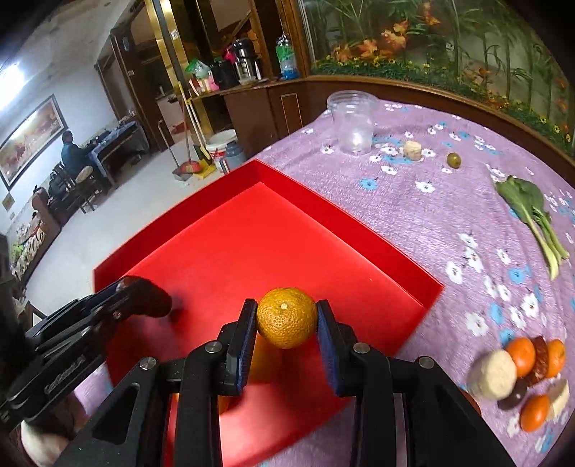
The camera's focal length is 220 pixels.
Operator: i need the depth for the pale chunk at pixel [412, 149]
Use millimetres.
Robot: about 258 millimeters
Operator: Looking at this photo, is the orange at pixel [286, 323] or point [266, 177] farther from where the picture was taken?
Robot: point [266, 177]
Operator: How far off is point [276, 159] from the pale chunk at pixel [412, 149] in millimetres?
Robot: about 206 millimeters
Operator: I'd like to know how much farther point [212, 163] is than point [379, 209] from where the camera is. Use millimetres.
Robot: about 1687 millimeters
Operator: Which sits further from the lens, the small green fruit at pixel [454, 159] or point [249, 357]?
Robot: the small green fruit at pixel [454, 159]
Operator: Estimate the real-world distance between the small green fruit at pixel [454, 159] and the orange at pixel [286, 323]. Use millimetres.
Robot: about 333 millimeters
